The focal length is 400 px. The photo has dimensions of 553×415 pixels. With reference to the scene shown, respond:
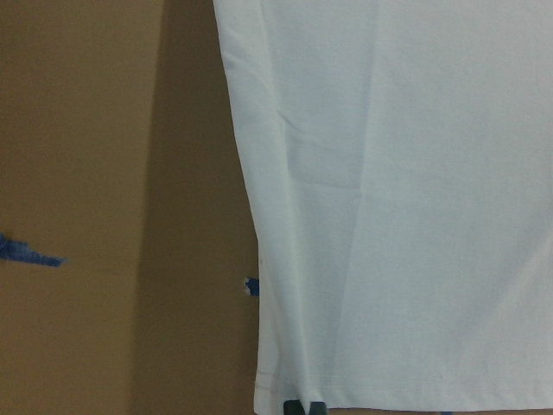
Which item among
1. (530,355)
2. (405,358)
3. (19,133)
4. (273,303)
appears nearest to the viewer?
(273,303)

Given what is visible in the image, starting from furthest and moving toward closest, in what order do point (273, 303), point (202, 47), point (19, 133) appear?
1. point (202, 47)
2. point (19, 133)
3. point (273, 303)

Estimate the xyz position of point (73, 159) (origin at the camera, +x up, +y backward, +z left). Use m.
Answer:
(0.027, -0.215, 0.109)

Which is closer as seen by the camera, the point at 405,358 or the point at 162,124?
the point at 162,124

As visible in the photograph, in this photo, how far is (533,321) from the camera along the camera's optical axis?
12.19 inches

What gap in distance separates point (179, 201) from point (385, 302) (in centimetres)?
15.0

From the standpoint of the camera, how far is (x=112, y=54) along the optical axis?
0.738ft

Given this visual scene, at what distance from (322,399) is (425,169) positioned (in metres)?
0.170

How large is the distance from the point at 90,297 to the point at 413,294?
0.203 meters

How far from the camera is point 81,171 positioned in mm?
216

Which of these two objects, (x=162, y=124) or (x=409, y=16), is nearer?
(x=162, y=124)

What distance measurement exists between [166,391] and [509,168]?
0.290m

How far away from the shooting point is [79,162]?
21.6 centimetres

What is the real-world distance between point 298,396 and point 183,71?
0.185 meters

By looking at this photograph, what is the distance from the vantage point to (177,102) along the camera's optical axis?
0.234m

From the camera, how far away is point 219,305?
0.234 metres

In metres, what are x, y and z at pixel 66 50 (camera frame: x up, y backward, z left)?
(0.086, -0.217, 0.114)

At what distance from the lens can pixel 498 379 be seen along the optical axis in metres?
0.295

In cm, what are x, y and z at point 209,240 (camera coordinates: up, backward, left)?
(-1.8, -23.5, 3.9)

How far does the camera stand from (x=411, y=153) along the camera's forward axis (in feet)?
0.930

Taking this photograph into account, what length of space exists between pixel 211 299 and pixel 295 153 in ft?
0.340

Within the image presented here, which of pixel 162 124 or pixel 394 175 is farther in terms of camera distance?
pixel 394 175

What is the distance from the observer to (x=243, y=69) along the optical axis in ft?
0.679
